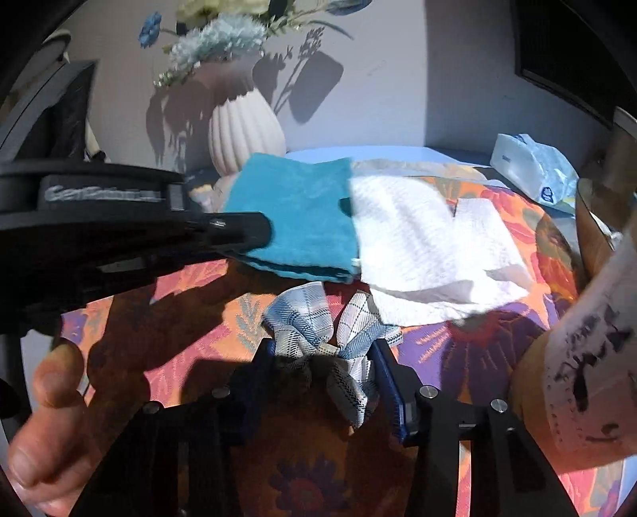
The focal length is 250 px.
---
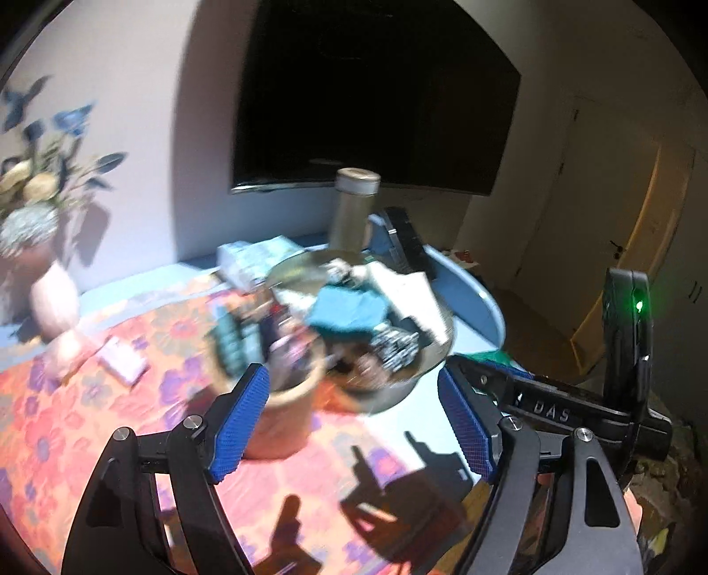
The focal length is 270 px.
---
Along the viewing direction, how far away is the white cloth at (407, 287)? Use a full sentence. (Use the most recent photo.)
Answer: The picture puts the white cloth at (407, 287) at a depth of 34.0 cm.
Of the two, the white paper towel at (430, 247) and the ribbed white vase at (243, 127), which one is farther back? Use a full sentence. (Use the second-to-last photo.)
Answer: Comparing the white paper towel at (430, 247) with the ribbed white vase at (243, 127), the object at greater depth is the ribbed white vase.
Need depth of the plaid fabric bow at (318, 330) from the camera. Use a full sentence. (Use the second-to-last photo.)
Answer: The depth at the plaid fabric bow at (318, 330) is 13.0 cm.
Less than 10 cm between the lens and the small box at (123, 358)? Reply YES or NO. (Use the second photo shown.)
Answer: NO
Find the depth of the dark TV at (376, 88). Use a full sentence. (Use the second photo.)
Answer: The depth at the dark TV at (376, 88) is 39.2 cm.
